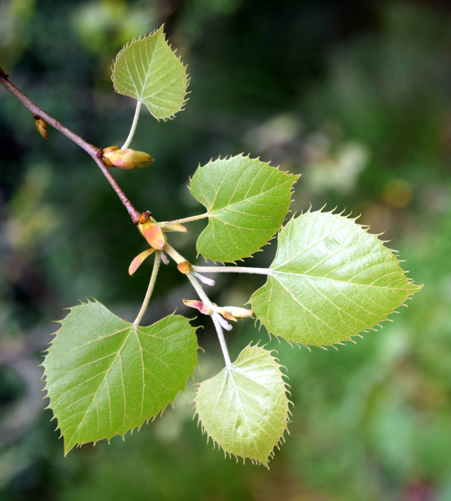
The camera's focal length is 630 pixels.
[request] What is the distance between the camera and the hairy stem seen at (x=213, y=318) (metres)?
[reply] Approx. 0.204 m.
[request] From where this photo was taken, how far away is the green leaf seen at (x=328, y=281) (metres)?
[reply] Approx. 0.200 m.
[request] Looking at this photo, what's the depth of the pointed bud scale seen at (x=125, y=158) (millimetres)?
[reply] Approx. 200 mm.
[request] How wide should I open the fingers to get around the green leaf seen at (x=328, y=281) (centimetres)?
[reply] Approx. 4.2 cm.
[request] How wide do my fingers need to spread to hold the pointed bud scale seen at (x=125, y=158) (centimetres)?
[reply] Approx. 0.7 cm.
